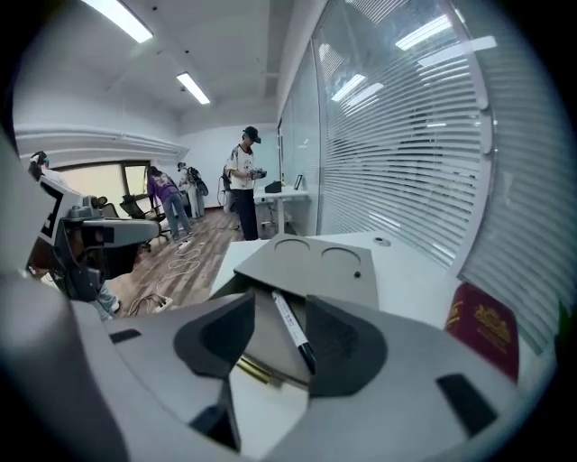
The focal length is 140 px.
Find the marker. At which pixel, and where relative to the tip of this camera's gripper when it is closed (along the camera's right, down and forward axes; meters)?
(294, 330), offset (0.023, 0.084, 0.051)

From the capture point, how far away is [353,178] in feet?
2.244

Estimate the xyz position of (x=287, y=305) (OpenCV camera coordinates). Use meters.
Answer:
(0.007, 0.120, 0.196)

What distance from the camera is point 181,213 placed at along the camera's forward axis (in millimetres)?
2147

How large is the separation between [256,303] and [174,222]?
266.2 cm

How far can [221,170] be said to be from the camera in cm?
363.7

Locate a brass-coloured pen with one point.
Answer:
(257,370)

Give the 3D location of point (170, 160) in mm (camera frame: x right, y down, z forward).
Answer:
(-3126, -1927, 2921)

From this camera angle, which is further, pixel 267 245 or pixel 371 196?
pixel 371 196

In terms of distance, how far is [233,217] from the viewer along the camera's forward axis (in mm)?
3206

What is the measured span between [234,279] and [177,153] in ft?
15.598

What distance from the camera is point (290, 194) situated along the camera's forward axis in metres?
1.461

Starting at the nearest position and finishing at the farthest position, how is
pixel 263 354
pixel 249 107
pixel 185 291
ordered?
pixel 263 354 < pixel 185 291 < pixel 249 107

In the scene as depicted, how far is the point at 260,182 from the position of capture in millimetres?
3911

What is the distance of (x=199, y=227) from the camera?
263.4 cm

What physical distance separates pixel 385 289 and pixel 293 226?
2.268 m

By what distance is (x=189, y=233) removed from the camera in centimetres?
233.7

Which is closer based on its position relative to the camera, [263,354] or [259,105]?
[263,354]

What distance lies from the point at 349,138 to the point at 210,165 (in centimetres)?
404.1
